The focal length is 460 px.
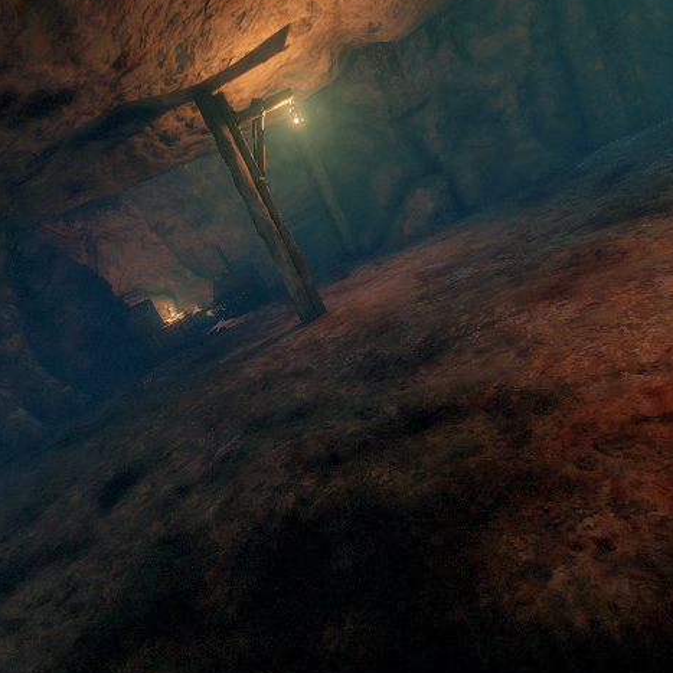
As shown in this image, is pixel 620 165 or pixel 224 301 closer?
pixel 620 165

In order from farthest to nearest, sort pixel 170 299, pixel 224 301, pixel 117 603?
1. pixel 170 299
2. pixel 224 301
3. pixel 117 603

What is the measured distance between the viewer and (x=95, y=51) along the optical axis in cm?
558

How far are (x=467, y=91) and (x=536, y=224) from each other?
22.2 feet

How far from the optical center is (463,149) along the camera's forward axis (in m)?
14.0

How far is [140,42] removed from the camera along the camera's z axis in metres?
6.23

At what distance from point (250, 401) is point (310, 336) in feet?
7.58

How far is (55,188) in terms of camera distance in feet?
29.6

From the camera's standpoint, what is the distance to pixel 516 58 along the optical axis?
13159 mm

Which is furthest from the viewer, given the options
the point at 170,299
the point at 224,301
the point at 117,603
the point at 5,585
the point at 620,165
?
the point at 170,299

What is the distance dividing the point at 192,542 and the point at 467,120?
14287 millimetres

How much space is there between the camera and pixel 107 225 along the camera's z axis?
15002 millimetres

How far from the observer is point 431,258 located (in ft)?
32.1

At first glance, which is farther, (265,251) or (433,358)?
(265,251)

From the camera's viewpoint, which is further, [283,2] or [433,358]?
[283,2]

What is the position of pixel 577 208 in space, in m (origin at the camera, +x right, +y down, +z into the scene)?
(3.93, -2.11, 8.09)

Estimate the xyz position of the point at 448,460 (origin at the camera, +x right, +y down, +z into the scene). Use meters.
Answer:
(0.83, 0.93, 3.53)

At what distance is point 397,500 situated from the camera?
3.32 m

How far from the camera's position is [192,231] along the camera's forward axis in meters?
17.2

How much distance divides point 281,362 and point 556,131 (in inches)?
467

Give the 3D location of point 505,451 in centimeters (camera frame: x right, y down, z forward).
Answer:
(119, 83, 340)

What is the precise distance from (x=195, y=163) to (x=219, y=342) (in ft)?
25.0

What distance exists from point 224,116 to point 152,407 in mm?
5519
